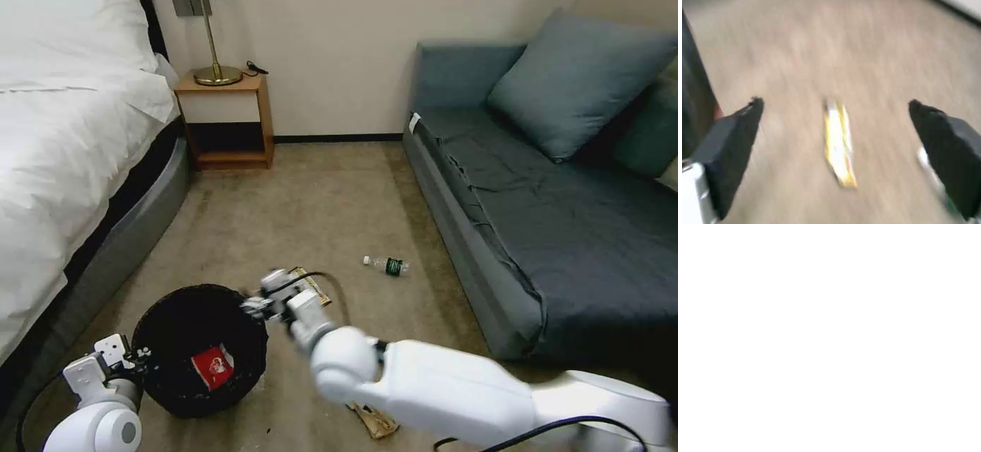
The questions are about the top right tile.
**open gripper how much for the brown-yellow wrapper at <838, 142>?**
It's about 8.3 cm across.

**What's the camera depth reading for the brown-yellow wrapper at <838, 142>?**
54.6 cm or so.

